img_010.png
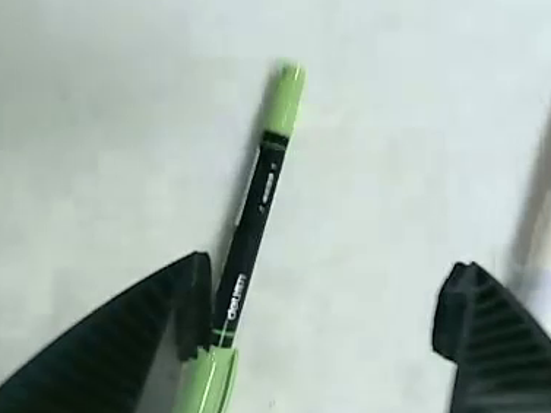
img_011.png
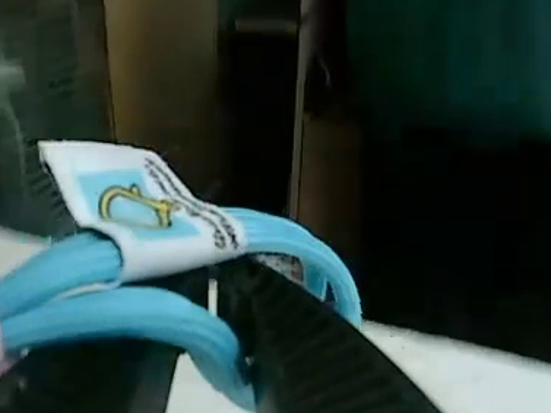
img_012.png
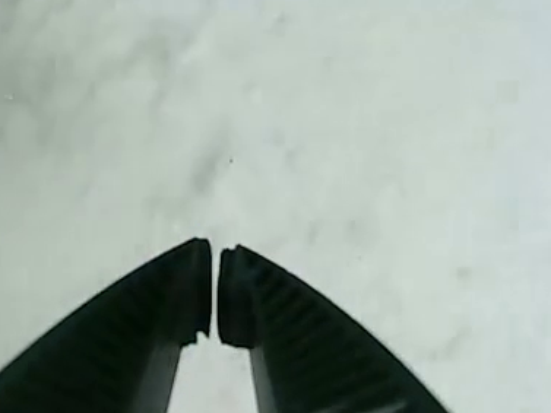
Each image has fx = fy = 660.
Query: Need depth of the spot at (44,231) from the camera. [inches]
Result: Somewhere near 10.8 inches.
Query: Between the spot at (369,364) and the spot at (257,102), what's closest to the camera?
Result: I'd say the spot at (369,364).
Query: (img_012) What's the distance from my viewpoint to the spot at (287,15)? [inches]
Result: 11.9 inches from the camera.
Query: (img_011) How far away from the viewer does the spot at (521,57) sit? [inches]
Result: About 31.9 inches.
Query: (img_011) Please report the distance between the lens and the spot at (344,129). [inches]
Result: It's about 44.3 inches away.
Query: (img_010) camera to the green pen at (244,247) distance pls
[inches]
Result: Depth: 9.2 inches.
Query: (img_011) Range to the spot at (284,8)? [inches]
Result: Approximately 65.6 inches.
